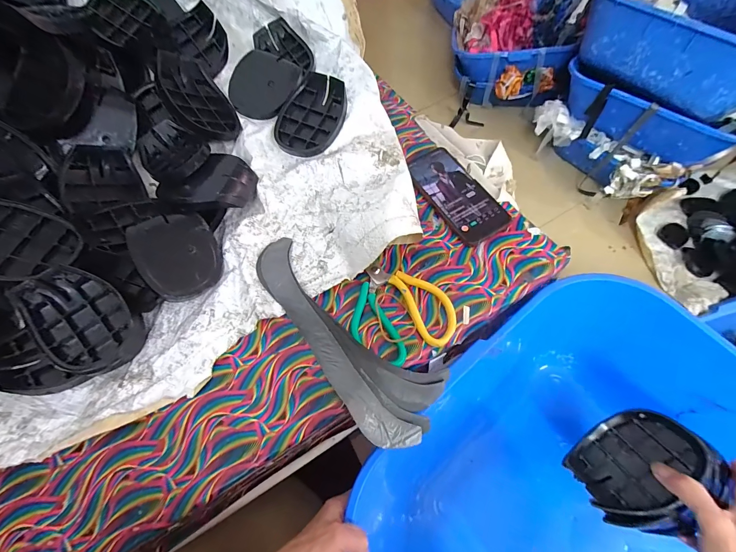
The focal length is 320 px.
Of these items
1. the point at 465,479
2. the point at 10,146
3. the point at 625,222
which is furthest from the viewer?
the point at 625,222

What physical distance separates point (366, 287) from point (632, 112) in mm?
1267

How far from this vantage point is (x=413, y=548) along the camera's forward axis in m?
0.433

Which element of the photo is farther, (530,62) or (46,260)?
(530,62)

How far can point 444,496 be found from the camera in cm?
49.2

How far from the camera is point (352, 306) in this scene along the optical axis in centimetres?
40.3

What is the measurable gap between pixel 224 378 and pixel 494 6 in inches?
72.52

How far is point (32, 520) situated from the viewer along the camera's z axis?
323mm

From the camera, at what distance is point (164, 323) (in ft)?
1.306

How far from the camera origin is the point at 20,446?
34.3 centimetres

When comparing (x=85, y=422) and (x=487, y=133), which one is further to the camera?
(x=487, y=133)

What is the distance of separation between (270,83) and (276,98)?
22 millimetres

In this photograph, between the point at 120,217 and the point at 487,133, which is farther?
the point at 487,133

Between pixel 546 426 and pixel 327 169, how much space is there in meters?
0.532

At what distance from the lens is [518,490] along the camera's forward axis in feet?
1.659

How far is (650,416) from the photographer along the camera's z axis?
37.2 centimetres

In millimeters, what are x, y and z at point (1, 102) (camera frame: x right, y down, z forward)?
(-491, -233, 434)

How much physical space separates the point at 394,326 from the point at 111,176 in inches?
17.59

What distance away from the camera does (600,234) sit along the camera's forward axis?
4.052 ft

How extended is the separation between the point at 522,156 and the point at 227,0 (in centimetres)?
128.2

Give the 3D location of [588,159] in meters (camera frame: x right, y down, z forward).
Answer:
(0.838, -0.444, 1.234)

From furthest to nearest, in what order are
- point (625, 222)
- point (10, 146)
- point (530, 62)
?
point (530, 62) → point (625, 222) → point (10, 146)

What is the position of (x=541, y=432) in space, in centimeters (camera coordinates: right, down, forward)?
(28.0, 25.3, 52.5)
